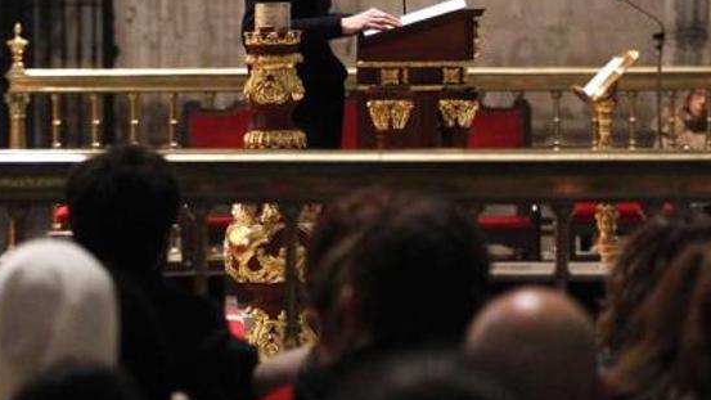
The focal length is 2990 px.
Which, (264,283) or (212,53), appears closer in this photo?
(264,283)

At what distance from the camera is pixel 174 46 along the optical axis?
69.6 ft

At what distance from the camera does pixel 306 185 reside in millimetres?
8348

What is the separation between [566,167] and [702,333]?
3348 millimetres

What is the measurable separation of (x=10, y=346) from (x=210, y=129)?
11.0m

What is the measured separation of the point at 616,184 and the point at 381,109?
7.17ft

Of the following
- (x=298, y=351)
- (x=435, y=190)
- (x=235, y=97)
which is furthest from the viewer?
(x=235, y=97)

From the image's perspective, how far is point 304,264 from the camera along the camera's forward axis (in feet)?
31.0

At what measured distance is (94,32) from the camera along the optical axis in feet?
74.9

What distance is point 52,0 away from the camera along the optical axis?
75.6 ft

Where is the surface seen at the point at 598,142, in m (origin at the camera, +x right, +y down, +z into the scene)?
(1.03, -0.24, 12.60)

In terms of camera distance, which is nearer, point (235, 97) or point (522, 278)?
point (522, 278)

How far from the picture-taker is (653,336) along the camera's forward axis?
18.5ft

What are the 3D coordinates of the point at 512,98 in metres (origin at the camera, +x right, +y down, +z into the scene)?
(1.09, -0.71, 20.79)

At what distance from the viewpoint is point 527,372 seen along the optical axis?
433 centimetres

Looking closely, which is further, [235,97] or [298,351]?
[235,97]

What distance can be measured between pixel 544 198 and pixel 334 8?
39.5ft

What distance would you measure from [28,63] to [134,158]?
16205 mm

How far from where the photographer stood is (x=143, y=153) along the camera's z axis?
6.69 meters

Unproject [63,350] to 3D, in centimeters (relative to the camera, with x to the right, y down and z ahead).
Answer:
(-47, 24, 483)

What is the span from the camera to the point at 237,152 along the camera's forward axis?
8460mm

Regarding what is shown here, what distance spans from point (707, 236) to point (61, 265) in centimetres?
174

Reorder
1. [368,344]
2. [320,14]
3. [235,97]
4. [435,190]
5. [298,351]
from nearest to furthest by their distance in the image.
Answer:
1. [368,344]
2. [298,351]
3. [435,190]
4. [320,14]
5. [235,97]
